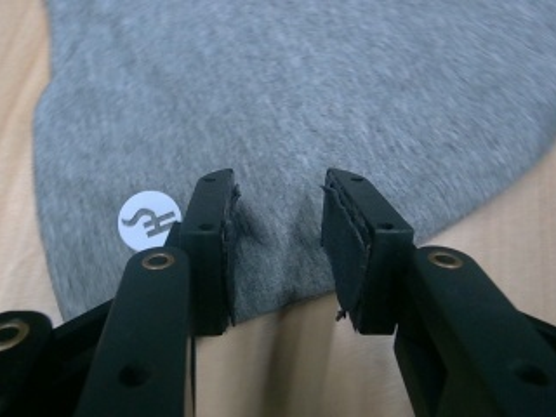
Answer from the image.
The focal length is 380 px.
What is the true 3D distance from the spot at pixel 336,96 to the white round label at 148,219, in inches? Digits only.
3.0
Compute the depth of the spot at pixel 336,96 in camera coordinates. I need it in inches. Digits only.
5.2
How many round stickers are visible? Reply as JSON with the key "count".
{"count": 1}
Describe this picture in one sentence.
A black two-fingered gripper is positioned over the edge of a grey piece of fabric with a round white sticker on it, lying on a light wooden surface.
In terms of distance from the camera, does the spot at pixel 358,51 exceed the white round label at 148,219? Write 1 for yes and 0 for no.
1
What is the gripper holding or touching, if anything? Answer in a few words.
Seems to be touching grey fabric, jaws open
